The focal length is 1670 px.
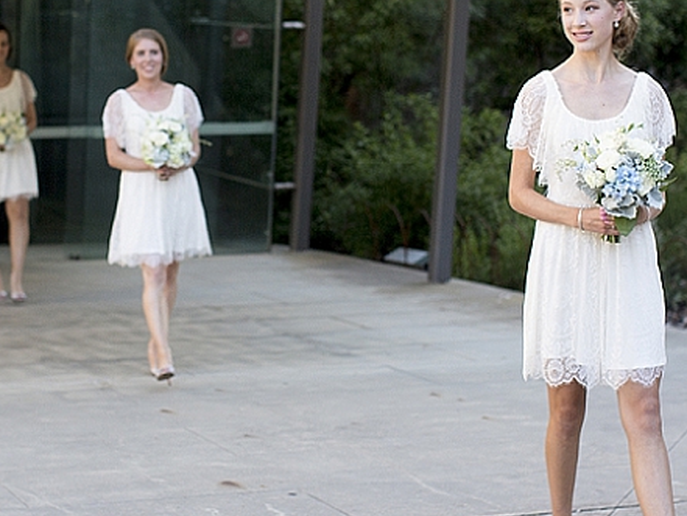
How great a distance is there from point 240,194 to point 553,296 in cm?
924

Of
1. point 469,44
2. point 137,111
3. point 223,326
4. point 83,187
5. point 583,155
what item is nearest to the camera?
point 583,155

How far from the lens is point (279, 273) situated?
13.1m

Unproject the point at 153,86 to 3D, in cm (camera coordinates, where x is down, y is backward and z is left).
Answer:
(-93, -896, 103)

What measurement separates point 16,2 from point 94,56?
113 centimetres

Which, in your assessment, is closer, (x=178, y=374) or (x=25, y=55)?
(x=178, y=374)

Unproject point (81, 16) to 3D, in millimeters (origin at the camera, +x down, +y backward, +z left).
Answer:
(-2002, -13723, 2171)

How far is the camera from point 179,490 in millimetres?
6579

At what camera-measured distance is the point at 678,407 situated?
8.32m

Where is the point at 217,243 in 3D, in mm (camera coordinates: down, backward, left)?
(-120, -14146, 1073)

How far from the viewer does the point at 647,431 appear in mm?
5030

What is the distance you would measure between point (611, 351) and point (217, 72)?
31.0ft

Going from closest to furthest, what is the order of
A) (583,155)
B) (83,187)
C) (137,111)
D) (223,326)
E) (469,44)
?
(583,155)
(137,111)
(223,326)
(83,187)
(469,44)

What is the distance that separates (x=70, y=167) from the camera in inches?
551

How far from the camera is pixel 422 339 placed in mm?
10214

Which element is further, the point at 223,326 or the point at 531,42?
the point at 531,42

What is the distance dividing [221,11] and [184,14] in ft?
1.07

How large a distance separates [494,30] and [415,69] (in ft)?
10.7

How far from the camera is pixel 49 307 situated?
11.2 meters

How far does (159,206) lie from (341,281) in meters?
4.00

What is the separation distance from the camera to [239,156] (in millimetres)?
14254

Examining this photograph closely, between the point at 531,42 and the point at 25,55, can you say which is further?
the point at 531,42

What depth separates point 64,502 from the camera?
20.9 ft
